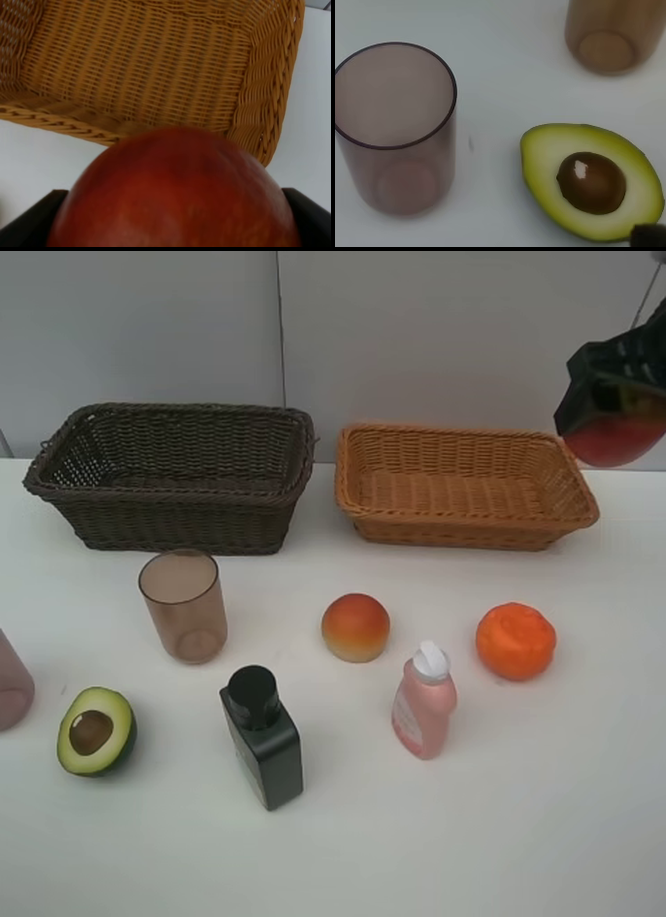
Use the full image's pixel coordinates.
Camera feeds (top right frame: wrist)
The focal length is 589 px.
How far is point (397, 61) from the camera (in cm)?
35.1
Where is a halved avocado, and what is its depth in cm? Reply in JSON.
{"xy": [591, 179], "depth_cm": 34.1}
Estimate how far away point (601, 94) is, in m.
0.430
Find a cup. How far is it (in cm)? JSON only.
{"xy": [391, 126], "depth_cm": 39.5}
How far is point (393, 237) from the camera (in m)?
0.376
